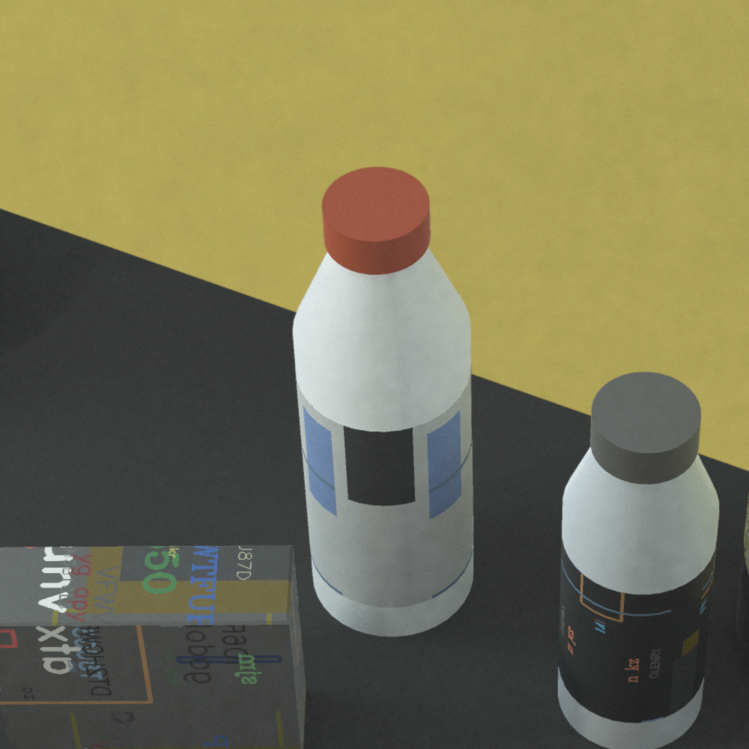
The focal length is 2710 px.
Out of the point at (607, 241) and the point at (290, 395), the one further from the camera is the point at (607, 241).
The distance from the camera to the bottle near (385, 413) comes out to 77.7 centimeters.
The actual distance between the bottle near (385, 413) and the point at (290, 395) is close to 15.2 centimeters.
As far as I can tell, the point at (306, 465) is 81.9 centimeters from the camera.
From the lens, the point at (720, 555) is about 87.2 centimeters away.
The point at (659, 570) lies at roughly 75.8 centimeters from the camera.
